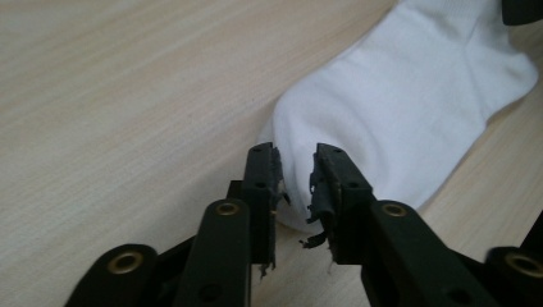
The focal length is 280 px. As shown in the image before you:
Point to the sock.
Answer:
(398,104)

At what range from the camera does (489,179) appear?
0.492 ft

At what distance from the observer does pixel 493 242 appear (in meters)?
0.136

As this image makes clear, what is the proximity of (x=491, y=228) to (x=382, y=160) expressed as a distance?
0.072 meters

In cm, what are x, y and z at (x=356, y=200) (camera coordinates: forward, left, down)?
(7.5, -2.3, 1.2)

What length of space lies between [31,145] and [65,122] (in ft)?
0.051

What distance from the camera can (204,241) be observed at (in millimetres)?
60

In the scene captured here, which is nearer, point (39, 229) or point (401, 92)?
point (39, 229)

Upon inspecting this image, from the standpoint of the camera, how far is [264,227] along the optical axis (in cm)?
7.6

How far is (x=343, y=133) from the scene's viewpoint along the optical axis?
0.121m

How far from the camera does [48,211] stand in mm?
108

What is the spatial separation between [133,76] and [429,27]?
17.7cm

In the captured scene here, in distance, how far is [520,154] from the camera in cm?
16.1

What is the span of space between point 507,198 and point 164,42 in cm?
20.1

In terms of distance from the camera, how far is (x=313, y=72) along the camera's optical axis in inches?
6.07

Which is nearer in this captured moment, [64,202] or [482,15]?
[64,202]

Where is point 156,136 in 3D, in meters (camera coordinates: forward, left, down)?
(0.127, 0.052, -0.008)

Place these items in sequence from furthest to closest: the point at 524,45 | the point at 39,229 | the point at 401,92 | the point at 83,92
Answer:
the point at 524,45
the point at 401,92
the point at 83,92
the point at 39,229
